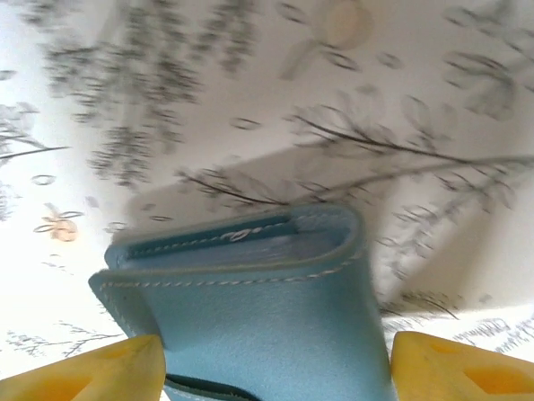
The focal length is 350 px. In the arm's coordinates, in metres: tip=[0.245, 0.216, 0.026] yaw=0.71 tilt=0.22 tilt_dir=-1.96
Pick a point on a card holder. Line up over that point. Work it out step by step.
Card holder: pixel (271, 333)
Spot straight below the gripper: (278, 349)
Gap right in the image ≈ -0.001 m
Gap up in the image ≈ 0.006 m
Image right, in the arm's axes = (cos(yaw), sin(yaw)) = (cos(0.71), sin(0.71)) = (0.758, 0.652)
Image up, in the arm's axes = (-sin(yaw), cos(yaw)) = (-0.652, 0.758)
Move = gap right * image right + gap up * image up = -0.001 * (0.758, 0.652) + 0.006 * (-0.652, 0.758) = (-0.005, 0.004) m
Target = tip + move = (0.245, 0.216) + (-0.005, 0.004) = (0.240, 0.220) m
Distance to move = sqrt((-0.005)^2 + 0.004^2) = 0.006 m
Lined up to begin with (within 0.02 m)? 0.006 < 0.02, so yes
